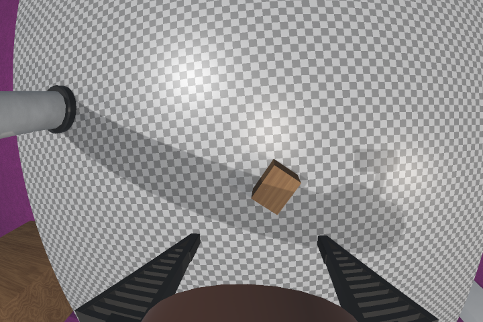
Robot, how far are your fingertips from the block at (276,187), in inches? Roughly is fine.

Distance is 7 inches.

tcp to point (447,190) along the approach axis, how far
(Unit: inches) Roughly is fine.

9 inches forward.

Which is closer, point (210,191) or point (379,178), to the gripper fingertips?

Point (210,191) is the nearer one.

